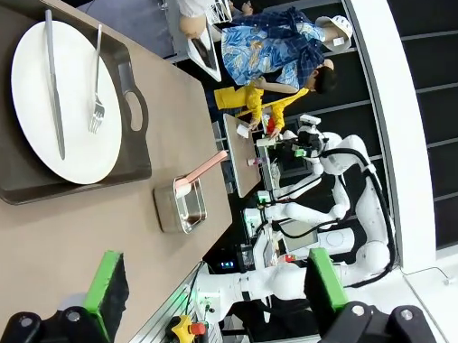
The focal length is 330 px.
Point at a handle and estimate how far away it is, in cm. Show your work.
Pixel: (222, 154)
Opposite edges: (187, 179), (226, 152)
Size in the image = √((226 - 187)² + (179 - 152)²) = 47 px
Physical size ≈ 10.6 cm
Depth = focal length × physical size / size in the image = 330 × 10.6 / 47 = 74.4 cm
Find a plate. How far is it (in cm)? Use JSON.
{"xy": [91, 154], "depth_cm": 48.4}
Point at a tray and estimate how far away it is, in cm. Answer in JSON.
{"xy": [21, 179], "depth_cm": 35.2}
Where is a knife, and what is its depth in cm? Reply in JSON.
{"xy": [55, 105], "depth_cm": 41.7}
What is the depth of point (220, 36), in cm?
196.3
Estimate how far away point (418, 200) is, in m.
4.140
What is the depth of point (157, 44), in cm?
307.6
